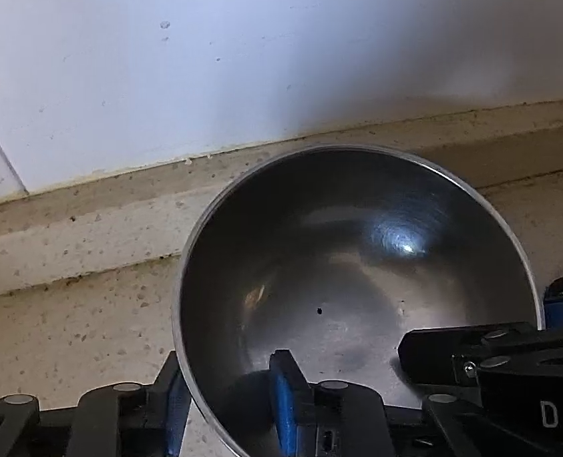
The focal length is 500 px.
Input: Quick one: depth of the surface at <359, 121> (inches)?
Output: 7.5 in
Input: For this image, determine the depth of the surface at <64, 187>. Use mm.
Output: 172 mm
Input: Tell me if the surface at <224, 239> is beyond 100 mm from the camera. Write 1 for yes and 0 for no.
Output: 1
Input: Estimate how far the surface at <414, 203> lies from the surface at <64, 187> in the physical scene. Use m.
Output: 0.126 m
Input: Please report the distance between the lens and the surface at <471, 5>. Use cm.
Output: 15.2 cm
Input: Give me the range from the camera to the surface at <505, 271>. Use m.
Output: 0.152 m
